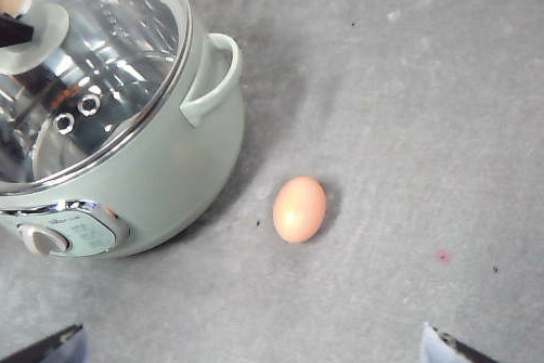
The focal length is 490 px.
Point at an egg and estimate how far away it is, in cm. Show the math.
Pixel: (299, 209)
Opposite edges: (299, 177), (299, 243)
Apparent size = 243 - 177 = 66 px
True size ≈ 5.5 cm
Distance = focal length · true size / apparent size = 490 · 5.5 / 66 = 40.8 cm
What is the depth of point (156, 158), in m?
0.36
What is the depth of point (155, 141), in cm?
35.3
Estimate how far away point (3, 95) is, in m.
0.44
